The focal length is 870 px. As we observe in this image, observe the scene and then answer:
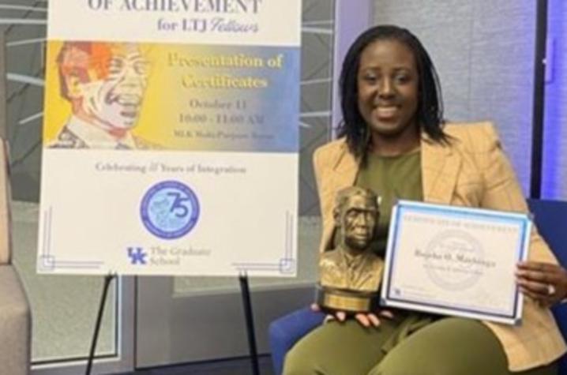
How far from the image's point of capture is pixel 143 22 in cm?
235

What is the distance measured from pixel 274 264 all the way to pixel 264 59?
22.2 inches

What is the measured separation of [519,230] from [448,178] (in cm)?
22

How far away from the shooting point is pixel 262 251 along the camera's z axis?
2.40 m

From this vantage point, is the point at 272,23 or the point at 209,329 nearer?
the point at 272,23

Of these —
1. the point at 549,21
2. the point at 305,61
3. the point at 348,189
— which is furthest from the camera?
the point at 305,61

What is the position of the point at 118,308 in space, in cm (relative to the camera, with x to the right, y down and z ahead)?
(-63, 46, 330)

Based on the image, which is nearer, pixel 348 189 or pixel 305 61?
pixel 348 189

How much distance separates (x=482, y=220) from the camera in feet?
6.14

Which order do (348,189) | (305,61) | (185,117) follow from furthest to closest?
1. (305,61)
2. (185,117)
3. (348,189)

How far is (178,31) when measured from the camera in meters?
2.36

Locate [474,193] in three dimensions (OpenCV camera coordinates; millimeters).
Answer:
(438, 13, 2006)

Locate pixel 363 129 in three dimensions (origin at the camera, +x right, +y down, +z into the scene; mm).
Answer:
(200, -146, 2176)

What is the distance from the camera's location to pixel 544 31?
295 centimetres

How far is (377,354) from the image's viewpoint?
1.91 meters

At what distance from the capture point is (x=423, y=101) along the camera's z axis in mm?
2104

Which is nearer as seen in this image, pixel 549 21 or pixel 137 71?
pixel 137 71

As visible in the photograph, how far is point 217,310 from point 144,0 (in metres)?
1.47

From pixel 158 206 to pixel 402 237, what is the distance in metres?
0.75

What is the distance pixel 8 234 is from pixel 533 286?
139cm

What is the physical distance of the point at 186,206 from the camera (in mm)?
2369

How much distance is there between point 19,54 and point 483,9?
1.74 m

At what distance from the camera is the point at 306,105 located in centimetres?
354
